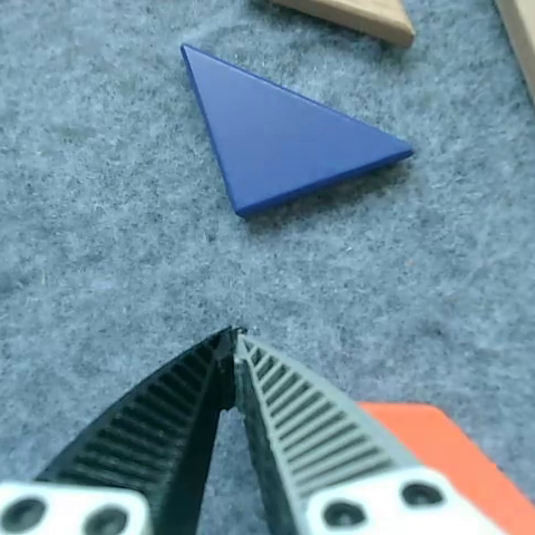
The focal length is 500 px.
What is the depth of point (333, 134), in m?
0.123
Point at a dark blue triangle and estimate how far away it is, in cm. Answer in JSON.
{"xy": [282, 145], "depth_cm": 12.4}
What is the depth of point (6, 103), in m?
0.144
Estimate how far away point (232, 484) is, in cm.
13.1
